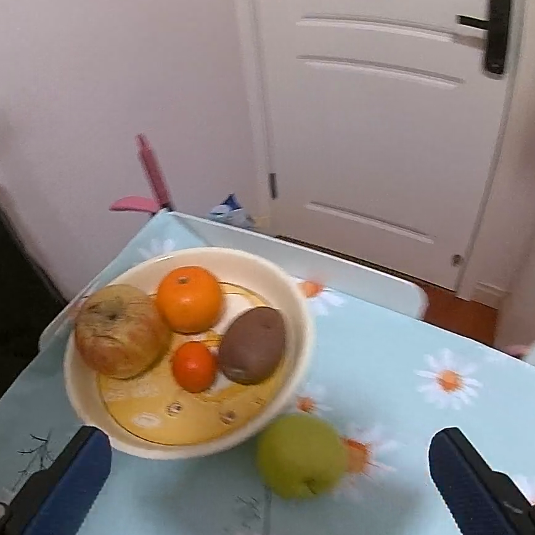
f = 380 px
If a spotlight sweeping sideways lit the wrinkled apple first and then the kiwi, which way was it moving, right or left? right
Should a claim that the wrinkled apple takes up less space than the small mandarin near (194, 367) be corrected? yes
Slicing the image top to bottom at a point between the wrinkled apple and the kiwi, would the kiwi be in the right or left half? right
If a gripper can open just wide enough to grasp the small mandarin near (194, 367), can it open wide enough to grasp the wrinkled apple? no
